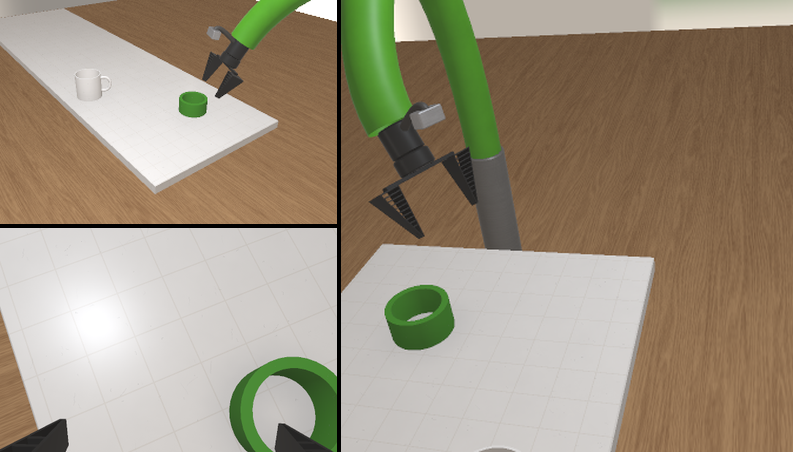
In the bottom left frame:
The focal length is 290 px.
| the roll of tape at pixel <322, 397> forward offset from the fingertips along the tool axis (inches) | 4.4 |
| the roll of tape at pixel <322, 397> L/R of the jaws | right |
